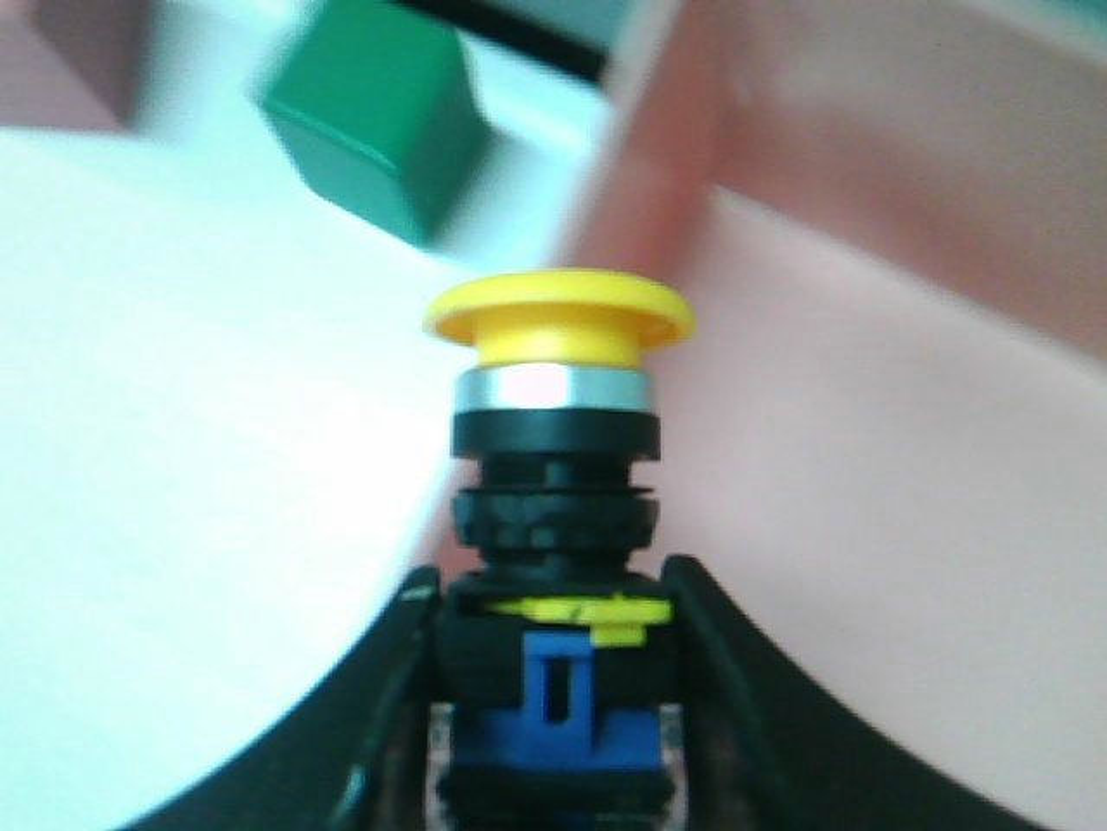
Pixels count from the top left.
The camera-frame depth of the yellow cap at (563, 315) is 106 mm.
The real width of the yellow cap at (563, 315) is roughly 11 mm.
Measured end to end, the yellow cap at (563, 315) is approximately 35 mm.
